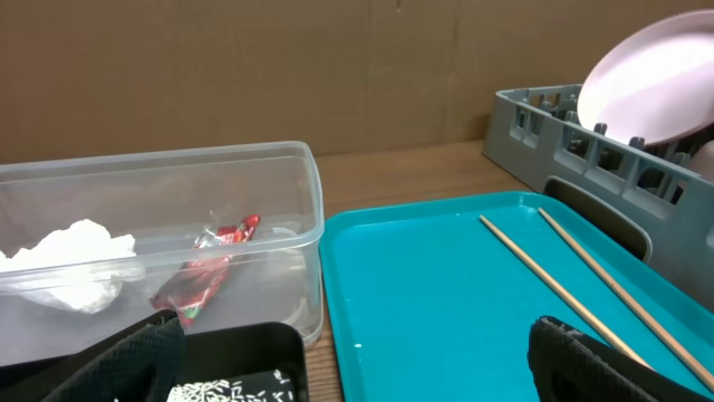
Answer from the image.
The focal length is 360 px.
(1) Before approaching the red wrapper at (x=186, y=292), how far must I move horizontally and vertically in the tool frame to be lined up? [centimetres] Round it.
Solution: The alignment correction needed for the red wrapper at (x=186, y=292) in gripper coordinates is 11 cm left and 9 cm down.
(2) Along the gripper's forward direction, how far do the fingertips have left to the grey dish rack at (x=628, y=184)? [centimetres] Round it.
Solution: The grey dish rack at (x=628, y=184) is 28 cm ahead.
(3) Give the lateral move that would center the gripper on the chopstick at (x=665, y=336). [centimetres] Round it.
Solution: Estimate: 24 cm right.
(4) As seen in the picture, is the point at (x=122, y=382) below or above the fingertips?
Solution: In the picture, the point at (x=122, y=382) is below the fingertips.
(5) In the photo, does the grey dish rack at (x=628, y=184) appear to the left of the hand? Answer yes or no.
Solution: no
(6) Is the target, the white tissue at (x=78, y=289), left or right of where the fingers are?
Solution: Left, that's it.
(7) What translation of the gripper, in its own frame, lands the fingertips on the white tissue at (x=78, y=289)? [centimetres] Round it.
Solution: The TCP reaches the white tissue at (x=78, y=289) after a tool-frame translation of 18 cm left, 8 cm down and 11 cm forward.
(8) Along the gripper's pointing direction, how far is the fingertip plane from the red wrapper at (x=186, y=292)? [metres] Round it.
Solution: 0.12 m along the approach axis.
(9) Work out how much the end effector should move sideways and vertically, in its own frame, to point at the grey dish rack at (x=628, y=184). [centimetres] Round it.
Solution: To center the grey dish rack at (x=628, y=184) on the tool axis, the gripper moves 29 cm right and 8 cm down.
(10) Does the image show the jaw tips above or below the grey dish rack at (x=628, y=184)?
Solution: In the image, the jaw tips are below the grey dish rack at (x=628, y=184).
